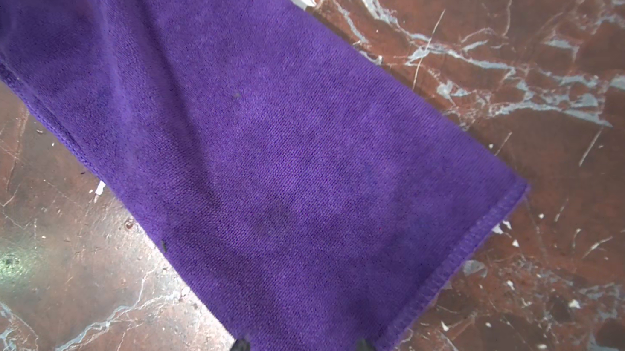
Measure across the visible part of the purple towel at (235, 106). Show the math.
Physical span ~ 14.0 cm
Edge pixels: (141, 224), (309, 14)
Apparent span = sqrt((309 - 141)**2 + (224 - 14)**2) = 269 px
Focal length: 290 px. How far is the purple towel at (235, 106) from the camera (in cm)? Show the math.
Distance = focal length * physical span / apparent span = 290 * 14.0 / 269 = 15.1 cm
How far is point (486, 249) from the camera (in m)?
0.15
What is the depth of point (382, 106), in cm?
14.8
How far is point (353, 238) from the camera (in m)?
0.15
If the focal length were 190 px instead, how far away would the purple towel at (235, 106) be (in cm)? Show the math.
Distance = focal length * physical span / apparent span = 190 * 14.0 / 269 = 9.9 cm
